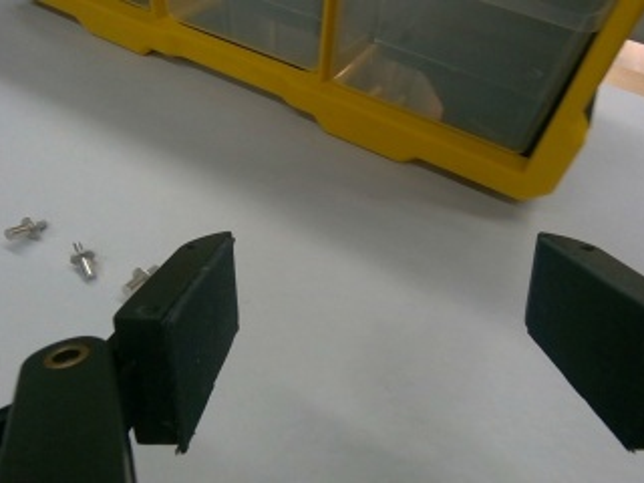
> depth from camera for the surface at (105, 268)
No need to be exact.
7 in
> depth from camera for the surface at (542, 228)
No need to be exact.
9 in
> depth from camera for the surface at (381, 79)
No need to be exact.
9 in
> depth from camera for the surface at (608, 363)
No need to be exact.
3 in
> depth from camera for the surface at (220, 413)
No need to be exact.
6 in
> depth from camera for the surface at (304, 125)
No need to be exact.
10 in
